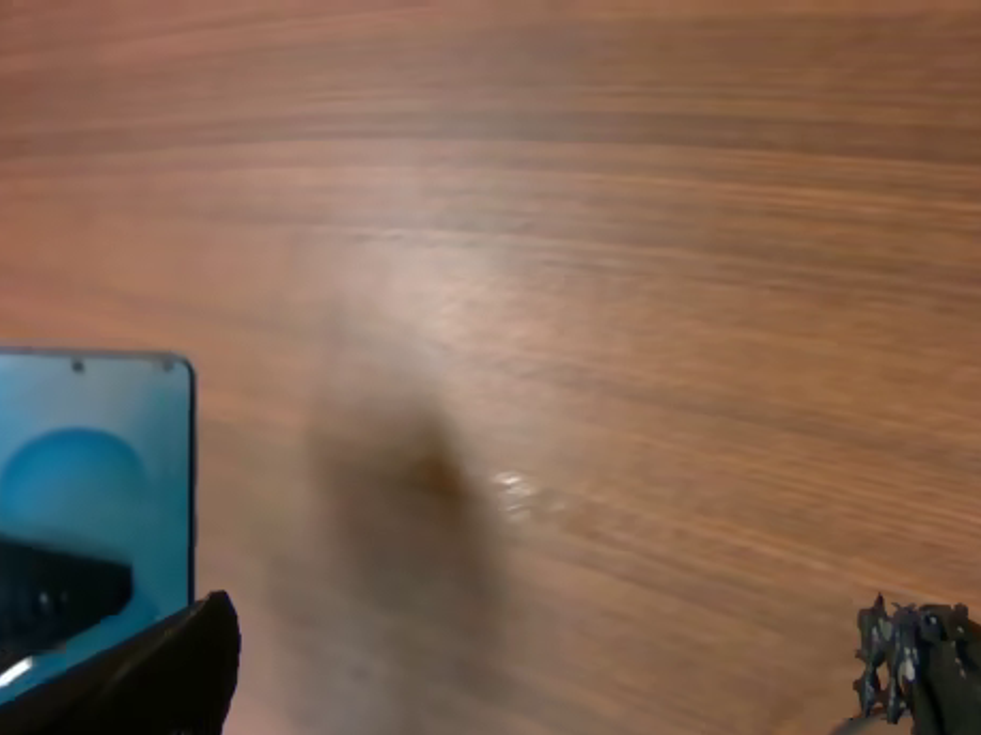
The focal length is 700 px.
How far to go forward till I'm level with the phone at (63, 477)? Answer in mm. 111 mm
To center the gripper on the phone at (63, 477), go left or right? left
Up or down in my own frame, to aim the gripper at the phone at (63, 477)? down
